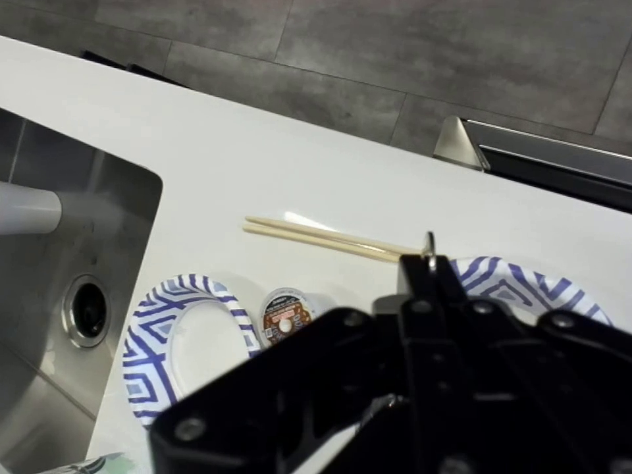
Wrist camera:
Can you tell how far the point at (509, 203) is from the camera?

The depth is 30.8 cm.

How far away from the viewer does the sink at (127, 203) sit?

I'd say 69.5 cm.

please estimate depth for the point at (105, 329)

Somewhere near 74.7 cm.

